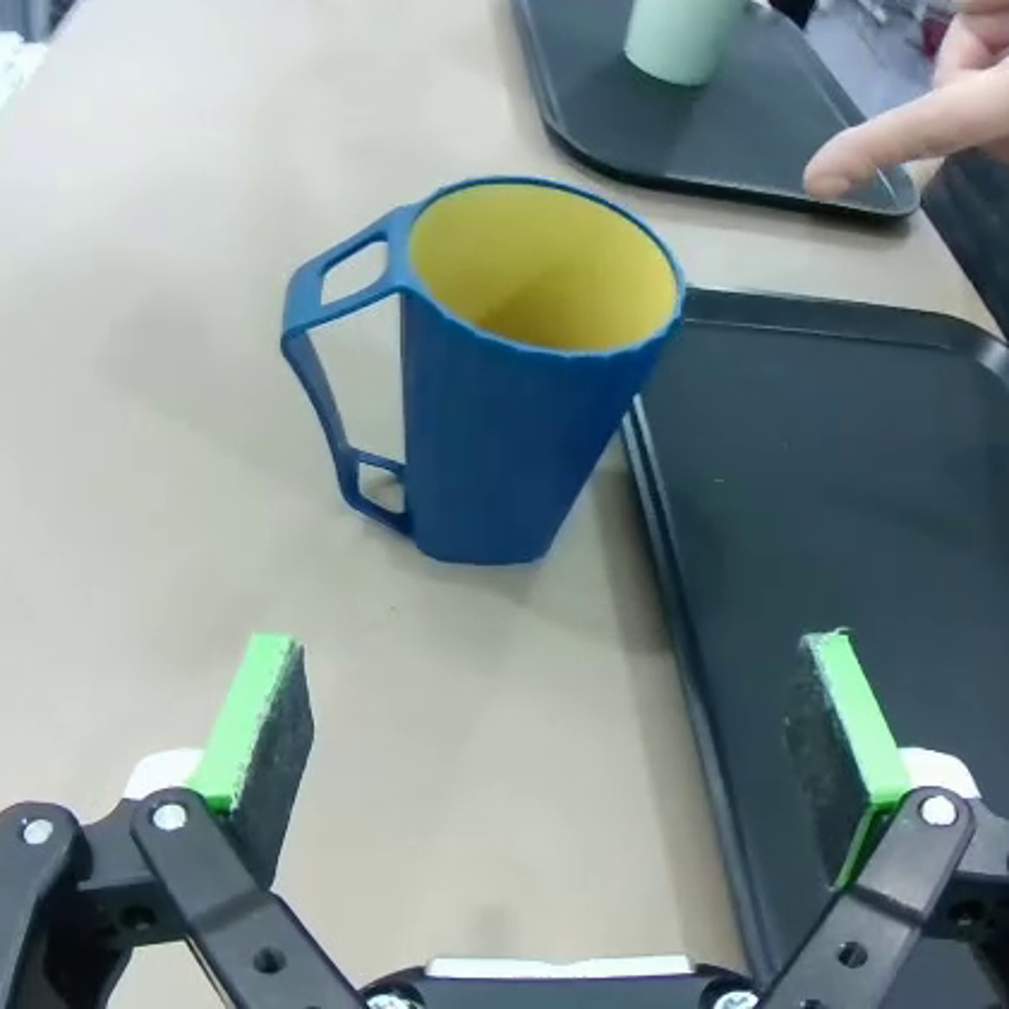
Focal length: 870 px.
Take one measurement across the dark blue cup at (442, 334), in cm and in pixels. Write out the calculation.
Actual size ≈ 9.9 cm
Edge pixels: (314, 259), (612, 433)
Apparent size = √((612 − 314)² + (433 − 259)²) = 345 px
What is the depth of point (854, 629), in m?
0.32
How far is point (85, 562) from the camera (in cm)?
27.0
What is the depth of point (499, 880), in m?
0.23
